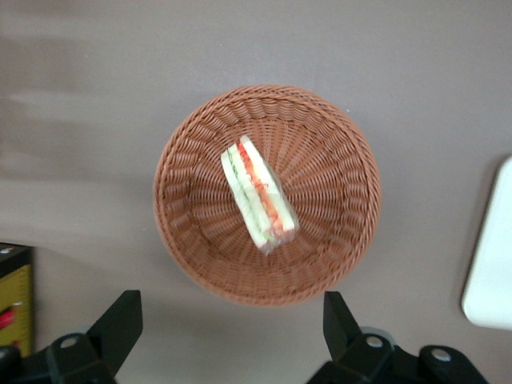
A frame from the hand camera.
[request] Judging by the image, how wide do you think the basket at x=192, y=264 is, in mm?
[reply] About 289mm, judging by the image.
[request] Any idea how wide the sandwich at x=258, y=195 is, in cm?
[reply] Around 5.3cm, I'd say.
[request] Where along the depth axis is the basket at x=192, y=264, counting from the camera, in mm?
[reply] It's about 427mm away.
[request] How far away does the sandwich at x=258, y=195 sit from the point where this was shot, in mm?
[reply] The sandwich at x=258, y=195 sits about 352mm away.
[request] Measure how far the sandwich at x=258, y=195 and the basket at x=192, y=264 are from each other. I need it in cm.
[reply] They're about 15.1cm apart.
